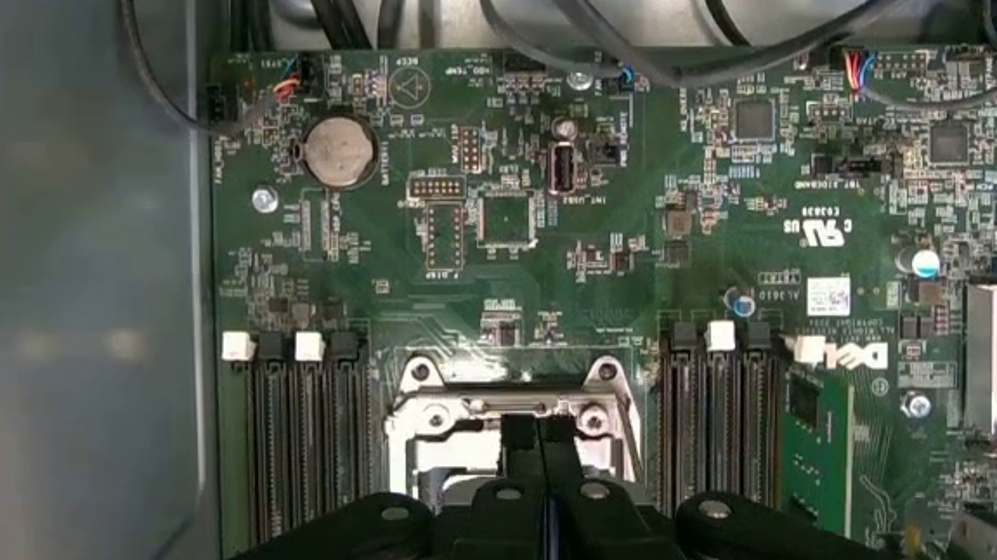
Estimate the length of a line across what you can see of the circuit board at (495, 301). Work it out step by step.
Actual span ≈ 22.5 cm
Edges: (215, 301), (964, 303)
Apparent span = √((964 - 215)² + (303 - 301)²) = 749 px
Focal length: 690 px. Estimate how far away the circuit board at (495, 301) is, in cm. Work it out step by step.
Depth = focal length · actual span / apparent span = 690 · 22.5 / 749 = 20.7 cm
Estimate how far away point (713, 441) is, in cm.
20.3
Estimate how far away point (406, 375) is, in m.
0.205
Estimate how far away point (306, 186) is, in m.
0.206
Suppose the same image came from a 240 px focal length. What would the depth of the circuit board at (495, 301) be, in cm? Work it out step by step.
Depth = focal length · actual span / apparent span = 240 · 22.5 / 749 = 7.2 cm
